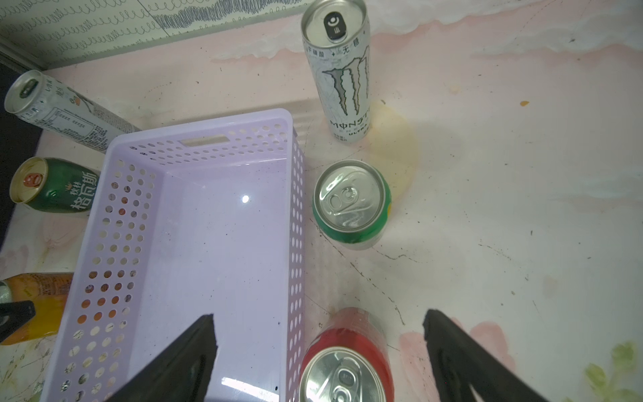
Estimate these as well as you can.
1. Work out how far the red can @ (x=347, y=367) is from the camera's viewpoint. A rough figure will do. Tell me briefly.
Along the camera's viewing axis, the red can @ (x=347, y=367) is 14 cm out.
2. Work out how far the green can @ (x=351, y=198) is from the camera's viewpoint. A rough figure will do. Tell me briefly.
Along the camera's viewing axis, the green can @ (x=351, y=198) is 17 cm out.
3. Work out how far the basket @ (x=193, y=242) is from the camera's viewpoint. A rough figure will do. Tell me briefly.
Along the camera's viewing axis, the basket @ (x=193, y=242) is 32 cm out.
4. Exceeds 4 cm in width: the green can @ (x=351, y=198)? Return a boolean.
True
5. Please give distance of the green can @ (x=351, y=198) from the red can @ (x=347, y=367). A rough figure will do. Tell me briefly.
Taking depth into account, the green can @ (x=351, y=198) and the red can @ (x=347, y=367) are 10 cm apart.
